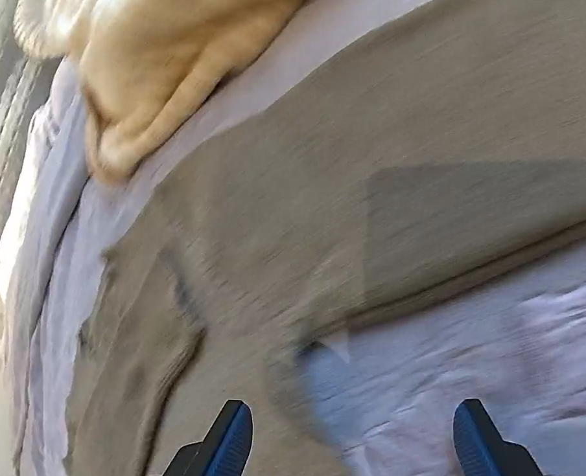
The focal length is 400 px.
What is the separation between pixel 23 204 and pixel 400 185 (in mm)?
1542

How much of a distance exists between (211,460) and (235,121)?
221 millimetres

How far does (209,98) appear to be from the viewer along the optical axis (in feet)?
0.983

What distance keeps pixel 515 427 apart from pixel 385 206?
3.74 inches

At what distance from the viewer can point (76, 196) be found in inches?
22.18

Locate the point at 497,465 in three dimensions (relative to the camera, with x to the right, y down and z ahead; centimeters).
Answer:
(4.4, 4.9, 6.8)

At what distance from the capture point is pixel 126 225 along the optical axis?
35.4cm

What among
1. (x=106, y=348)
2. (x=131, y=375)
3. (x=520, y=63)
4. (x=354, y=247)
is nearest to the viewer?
(x=520, y=63)

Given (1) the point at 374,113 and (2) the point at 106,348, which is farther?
(2) the point at 106,348

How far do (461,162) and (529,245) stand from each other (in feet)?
0.133

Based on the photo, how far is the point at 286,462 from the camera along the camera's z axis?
15.4 centimetres

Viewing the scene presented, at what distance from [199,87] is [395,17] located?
0.164 metres

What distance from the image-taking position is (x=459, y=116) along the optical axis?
0.137 metres

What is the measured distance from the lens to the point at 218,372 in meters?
0.206

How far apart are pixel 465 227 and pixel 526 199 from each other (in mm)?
23

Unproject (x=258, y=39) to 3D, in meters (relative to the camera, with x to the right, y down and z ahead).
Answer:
(-0.029, -0.144, 0.262)

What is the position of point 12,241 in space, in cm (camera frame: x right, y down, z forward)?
(-112.1, -3.9, 129.7)

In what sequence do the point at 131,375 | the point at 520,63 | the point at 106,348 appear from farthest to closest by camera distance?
1. the point at 106,348
2. the point at 131,375
3. the point at 520,63

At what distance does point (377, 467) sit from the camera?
0.125 metres

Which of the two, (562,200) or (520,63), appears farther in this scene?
(520,63)

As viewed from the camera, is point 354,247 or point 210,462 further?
point 354,247

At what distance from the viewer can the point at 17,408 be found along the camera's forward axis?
817 millimetres

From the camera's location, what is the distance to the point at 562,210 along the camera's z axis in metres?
0.100
